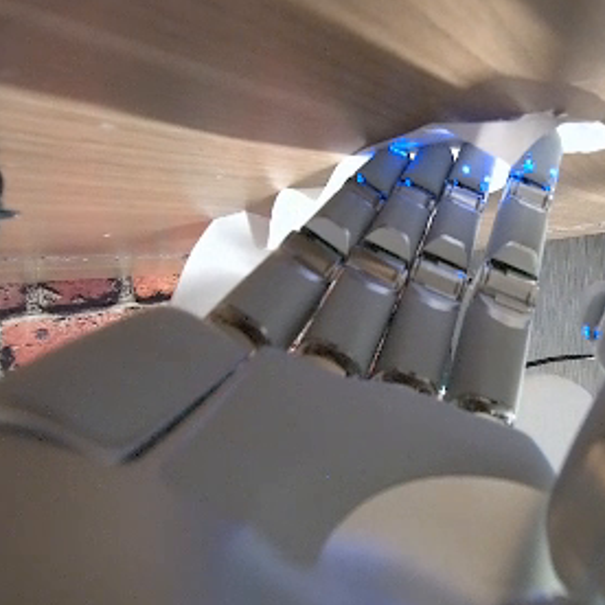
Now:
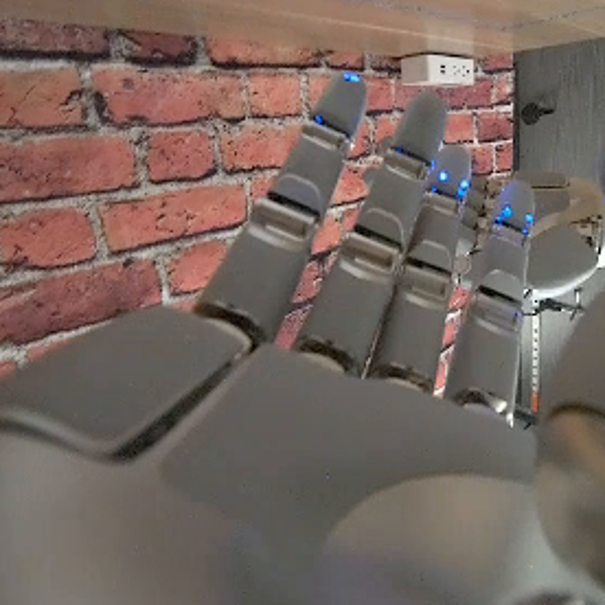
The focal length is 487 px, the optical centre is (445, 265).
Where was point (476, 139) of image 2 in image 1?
hidden
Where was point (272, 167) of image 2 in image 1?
hidden
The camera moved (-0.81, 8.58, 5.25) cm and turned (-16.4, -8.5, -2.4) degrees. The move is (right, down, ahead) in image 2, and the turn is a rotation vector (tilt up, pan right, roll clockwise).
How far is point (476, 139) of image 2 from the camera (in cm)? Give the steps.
In image 1: hidden, so can't triangulate
Depth ≈ 110.7 cm
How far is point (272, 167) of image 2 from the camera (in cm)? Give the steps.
In image 1: hidden, so can't triangulate
Depth ≈ 74.5 cm
